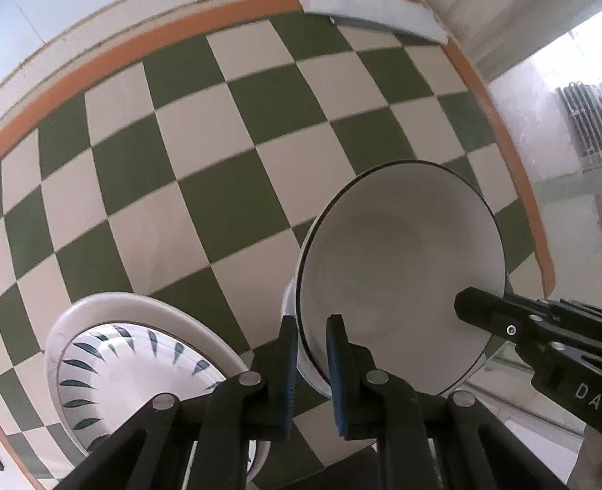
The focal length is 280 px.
Operator: Depth of the surface at 443,366 from the viewer?
Robot: 12.0 centimetres.
Operator: what depth is the surface at 260,81 at
Robot: 24.1 centimetres.
Operator: Which is the far one, the surface at 118,53 or the surface at 466,242?
Robot: The surface at 118,53.
Operator: What is the true 3D distance from the surface at 443,366 to the surface at 118,53?
Robot: 41.3 centimetres.
Operator: The surface at 273,282 is less than 10 centimetres from camera, true? Answer yes or no.
Robot: No.
Operator: How much distance separates the camera from the surface at 232,124?
Robot: 23.4 centimetres.
Operator: At what distance from the camera does the surface at 352,46 appear?
Robot: 26.1 centimetres.
